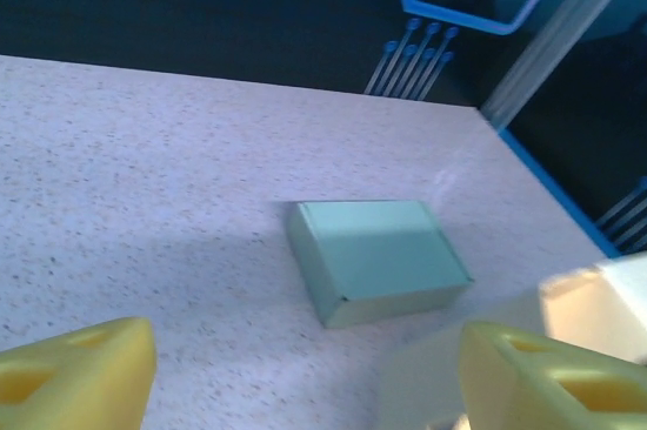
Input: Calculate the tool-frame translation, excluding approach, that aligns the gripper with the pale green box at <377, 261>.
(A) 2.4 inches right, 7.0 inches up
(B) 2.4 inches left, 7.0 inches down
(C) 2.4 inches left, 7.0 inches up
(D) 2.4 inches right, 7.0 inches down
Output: (D)
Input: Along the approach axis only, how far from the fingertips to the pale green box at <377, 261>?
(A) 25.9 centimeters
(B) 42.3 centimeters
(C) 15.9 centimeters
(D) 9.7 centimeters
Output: (A)
